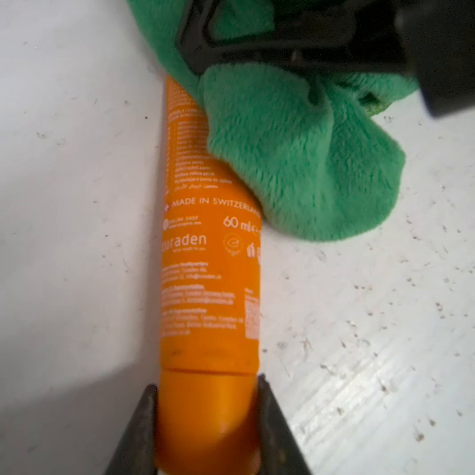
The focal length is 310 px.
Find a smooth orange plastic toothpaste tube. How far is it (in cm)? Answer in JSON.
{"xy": [212, 218], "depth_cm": 9.6}
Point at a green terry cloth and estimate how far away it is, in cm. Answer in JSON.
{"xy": [297, 136], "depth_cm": 9.3}
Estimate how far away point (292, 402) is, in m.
0.101
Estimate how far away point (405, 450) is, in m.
0.100
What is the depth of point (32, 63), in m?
0.128
